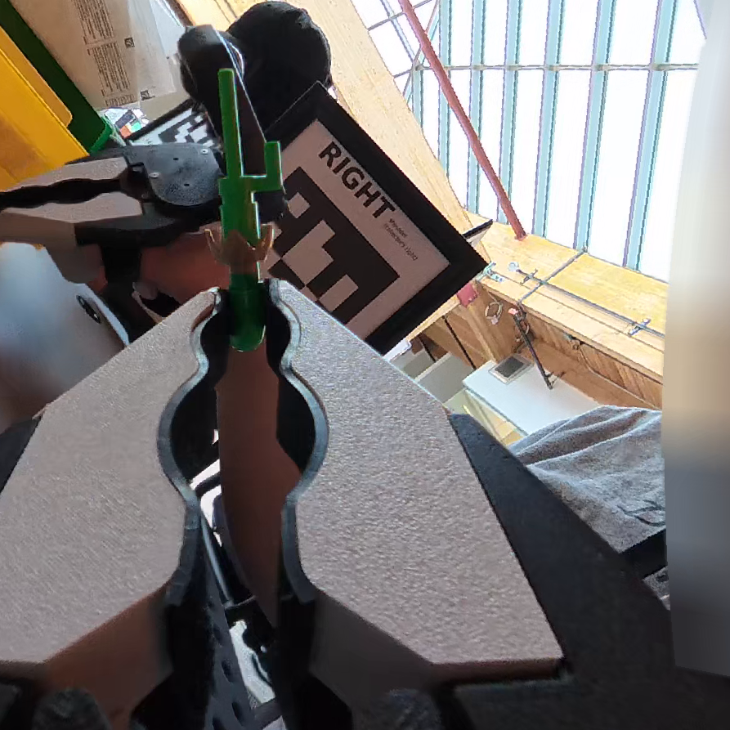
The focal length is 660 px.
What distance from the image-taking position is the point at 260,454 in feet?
1.406

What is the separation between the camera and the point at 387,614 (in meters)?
0.070

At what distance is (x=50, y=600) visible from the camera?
66 mm

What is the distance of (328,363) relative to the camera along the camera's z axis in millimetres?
107

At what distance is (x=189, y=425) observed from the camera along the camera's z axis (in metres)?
0.098

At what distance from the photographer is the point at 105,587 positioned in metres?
0.068

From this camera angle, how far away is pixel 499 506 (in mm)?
85

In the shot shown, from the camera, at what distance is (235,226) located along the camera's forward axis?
0.433 feet

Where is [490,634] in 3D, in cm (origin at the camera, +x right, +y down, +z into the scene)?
(1.2, 2.7, 7.0)

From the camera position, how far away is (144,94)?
733 millimetres
